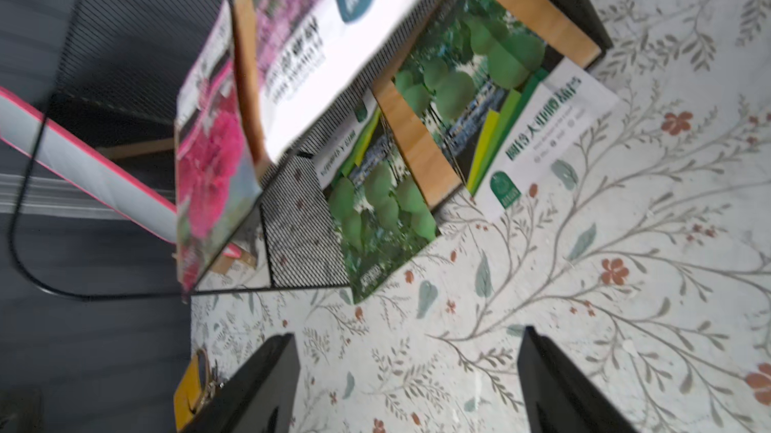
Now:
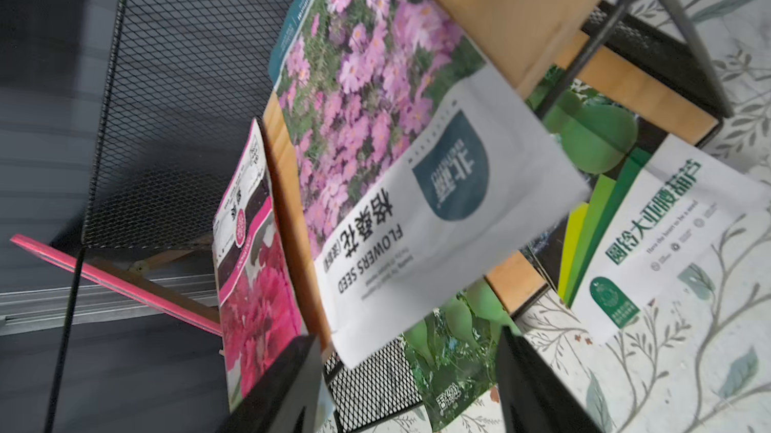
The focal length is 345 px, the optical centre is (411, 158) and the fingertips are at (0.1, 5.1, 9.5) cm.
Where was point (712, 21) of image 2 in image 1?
out of view
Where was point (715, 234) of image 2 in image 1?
[580, 132]
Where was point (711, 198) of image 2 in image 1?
[582, 104]
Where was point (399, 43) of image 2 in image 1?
out of view
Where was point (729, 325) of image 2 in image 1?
[582, 208]
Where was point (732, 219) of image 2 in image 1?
[593, 120]
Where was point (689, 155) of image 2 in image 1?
[575, 74]
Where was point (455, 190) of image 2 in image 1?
[358, 2]
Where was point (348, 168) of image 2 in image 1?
[293, 11]
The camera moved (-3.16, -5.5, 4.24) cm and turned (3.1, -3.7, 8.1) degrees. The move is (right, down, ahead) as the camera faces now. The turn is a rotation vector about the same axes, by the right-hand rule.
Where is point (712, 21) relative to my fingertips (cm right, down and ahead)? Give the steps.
Same point in image 1: out of view, so can't triangulate
Estimated depth ≈ 19.6 cm
Right of the camera ≈ 17.2 cm
Down from the camera ≈ -7.3 cm
From the fingertips = (right, down, depth) − fingertips = (17.2, -7.3, 19.6) − (0.1, 5.1, 9.5) = (17.1, -12.4, 10.1) cm
Between the fingers? no
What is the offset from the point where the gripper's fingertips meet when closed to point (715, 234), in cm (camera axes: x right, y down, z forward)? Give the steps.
Same point in image 1: (580, 132)
Lens distortion: small
With the camera's turn undone = (580, 132) rotated by (-3.1, 3.7, -8.1) degrees = (603, 124)
Shift in x = 603 − 715 = -112 px
Pixels from centre = 603 − 411 = 192 px
Depth = (focal length × move right − pixels from centre × move ahead) / shift = (345 × (-3.16) − 192 × 4.24) / (-112) = (-1090.2 − 814.08) / (-112) = -1904.28 / (-112) = 17.0 cm
Right of the camera ≈ 15.1 cm
Down from the camera ≈ 3.5 cm
From the fingertips = (right, down, depth) − fingertips = (15.1, 3.5, 17.0) − (0.1, 5.1, 9.5) = (15.0, -1.6, 7.5) cm
Between the fingers? no
